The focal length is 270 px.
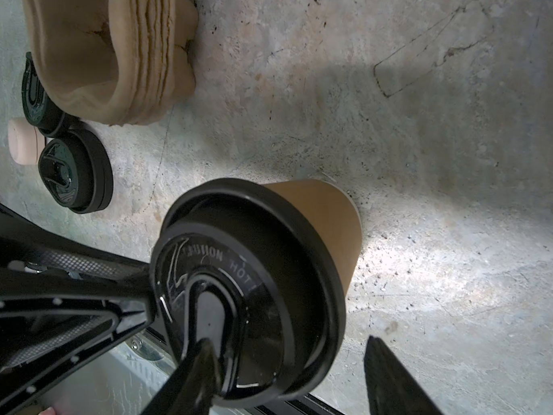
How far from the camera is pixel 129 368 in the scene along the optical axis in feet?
1.263

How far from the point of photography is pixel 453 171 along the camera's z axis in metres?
0.142

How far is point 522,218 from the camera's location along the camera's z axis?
0.131 m

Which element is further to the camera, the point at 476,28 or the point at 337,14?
the point at 337,14

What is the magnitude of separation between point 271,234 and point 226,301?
28 mm

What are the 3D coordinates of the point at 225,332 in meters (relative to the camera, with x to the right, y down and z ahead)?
(-0.018, 0.042, 0.099)

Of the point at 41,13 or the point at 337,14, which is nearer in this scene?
the point at 337,14

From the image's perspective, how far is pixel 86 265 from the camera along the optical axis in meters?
0.130

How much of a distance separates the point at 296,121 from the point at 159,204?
169mm

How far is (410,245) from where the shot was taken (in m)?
0.162

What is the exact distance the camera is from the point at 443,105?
0.137 meters

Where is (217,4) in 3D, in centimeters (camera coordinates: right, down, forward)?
(-4.2, -13.7, 19.3)

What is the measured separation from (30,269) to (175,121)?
0.484 ft

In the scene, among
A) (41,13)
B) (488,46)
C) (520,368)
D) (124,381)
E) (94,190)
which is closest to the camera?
(488,46)

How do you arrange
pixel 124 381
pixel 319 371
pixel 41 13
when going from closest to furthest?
1. pixel 319 371
2. pixel 41 13
3. pixel 124 381

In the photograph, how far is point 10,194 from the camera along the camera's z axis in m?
0.481

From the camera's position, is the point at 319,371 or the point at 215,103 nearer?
the point at 319,371

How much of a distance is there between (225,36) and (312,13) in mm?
68

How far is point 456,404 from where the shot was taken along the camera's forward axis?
0.556ft

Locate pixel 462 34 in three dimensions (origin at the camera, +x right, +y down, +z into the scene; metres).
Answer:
(0.091, -0.079, 0.127)

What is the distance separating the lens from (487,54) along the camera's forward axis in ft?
0.405

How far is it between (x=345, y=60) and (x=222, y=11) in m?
0.100

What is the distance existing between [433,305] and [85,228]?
405mm
